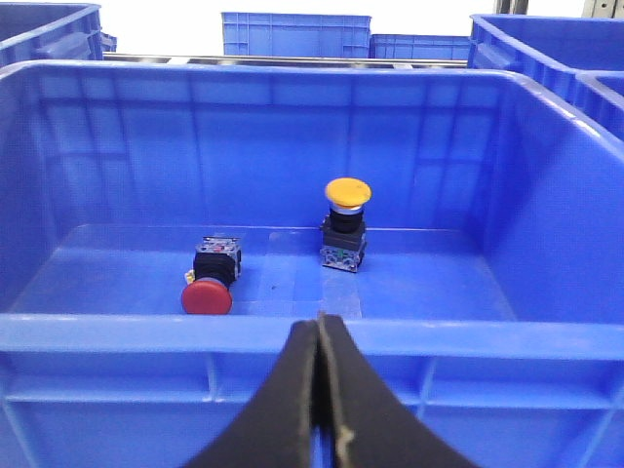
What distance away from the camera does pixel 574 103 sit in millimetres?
390

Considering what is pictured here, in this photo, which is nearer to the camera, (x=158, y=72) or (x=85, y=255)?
(x=158, y=72)

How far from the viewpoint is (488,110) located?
40.3cm

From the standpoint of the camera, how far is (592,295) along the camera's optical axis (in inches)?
11.00

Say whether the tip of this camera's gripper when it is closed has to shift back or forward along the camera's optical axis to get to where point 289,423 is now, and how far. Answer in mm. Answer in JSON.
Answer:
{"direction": "back", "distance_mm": 45}

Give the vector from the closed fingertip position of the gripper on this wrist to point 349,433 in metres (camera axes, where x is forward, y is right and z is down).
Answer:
(-0.048, 0.004, -0.002)

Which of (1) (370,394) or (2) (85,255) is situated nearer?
(1) (370,394)

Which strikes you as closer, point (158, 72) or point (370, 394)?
point (370, 394)

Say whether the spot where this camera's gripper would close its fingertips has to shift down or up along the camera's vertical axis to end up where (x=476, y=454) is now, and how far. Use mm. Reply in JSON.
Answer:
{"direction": "down", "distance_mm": 66}

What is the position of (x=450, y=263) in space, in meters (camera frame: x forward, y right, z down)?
(0.419, 0.118, 0.035)

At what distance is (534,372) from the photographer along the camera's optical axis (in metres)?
0.182

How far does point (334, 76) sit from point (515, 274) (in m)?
0.211

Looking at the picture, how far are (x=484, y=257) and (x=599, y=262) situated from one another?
0.149 metres

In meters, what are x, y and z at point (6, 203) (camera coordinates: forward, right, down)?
(0.357, -0.229, -0.015)

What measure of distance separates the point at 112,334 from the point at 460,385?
129 millimetres

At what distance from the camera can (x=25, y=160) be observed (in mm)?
380

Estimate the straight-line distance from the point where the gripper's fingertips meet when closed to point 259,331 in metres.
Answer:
0.059

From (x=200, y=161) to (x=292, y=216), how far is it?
9.8cm

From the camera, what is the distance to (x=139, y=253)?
423mm

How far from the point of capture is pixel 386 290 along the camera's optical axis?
388mm

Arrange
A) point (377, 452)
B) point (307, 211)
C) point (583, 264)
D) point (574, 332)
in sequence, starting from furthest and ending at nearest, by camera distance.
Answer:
point (307, 211) → point (583, 264) → point (574, 332) → point (377, 452)

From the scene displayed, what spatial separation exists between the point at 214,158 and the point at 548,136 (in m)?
0.267

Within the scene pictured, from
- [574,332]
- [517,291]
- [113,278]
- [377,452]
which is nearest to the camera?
[377,452]

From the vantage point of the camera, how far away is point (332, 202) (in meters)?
0.376

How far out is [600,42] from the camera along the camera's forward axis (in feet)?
2.140

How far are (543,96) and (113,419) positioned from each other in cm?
33.9

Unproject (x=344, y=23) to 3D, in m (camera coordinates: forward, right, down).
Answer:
(1.108, 0.066, -0.461)
